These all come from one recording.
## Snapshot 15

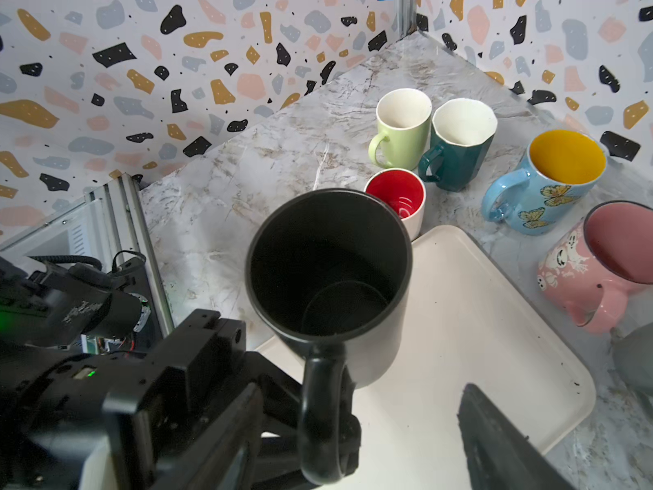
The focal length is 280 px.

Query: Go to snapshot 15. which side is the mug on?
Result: Right
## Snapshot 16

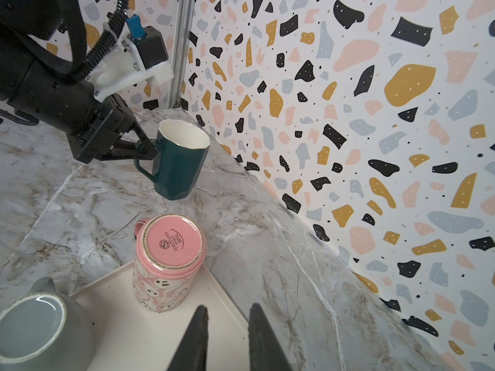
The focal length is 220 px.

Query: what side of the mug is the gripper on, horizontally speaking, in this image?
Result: Right
